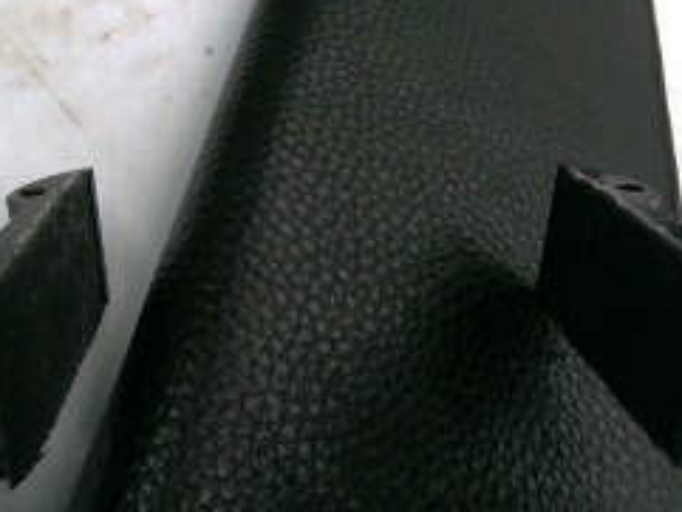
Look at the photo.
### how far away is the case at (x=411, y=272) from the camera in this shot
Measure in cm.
9.3

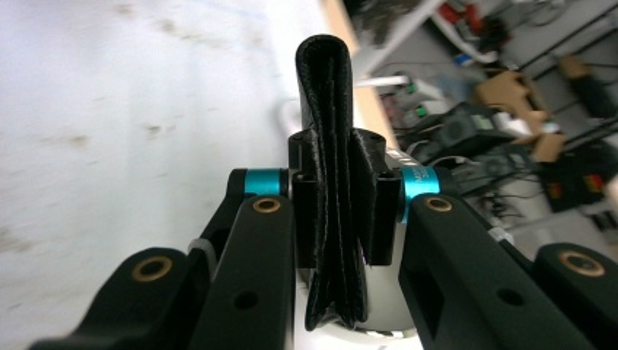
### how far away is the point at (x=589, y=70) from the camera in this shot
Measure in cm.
249.4

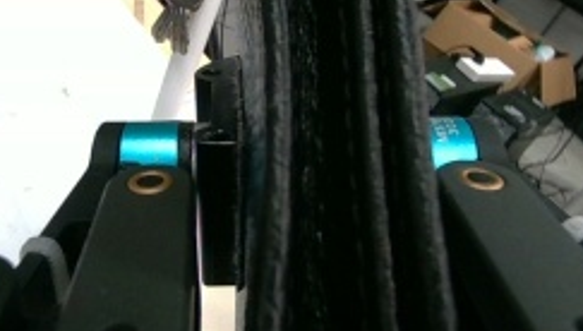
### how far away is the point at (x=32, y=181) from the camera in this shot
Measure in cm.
37.1

